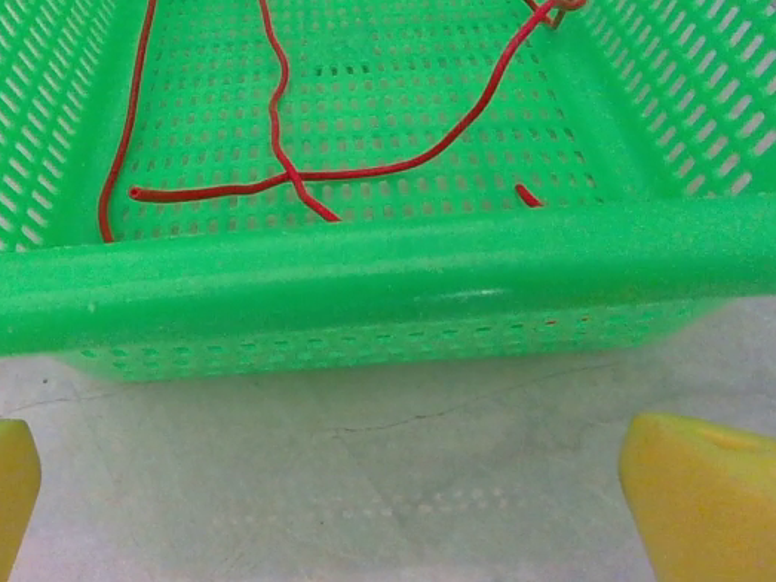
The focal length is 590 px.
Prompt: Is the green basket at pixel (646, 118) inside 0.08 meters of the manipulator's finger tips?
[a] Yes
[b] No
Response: b

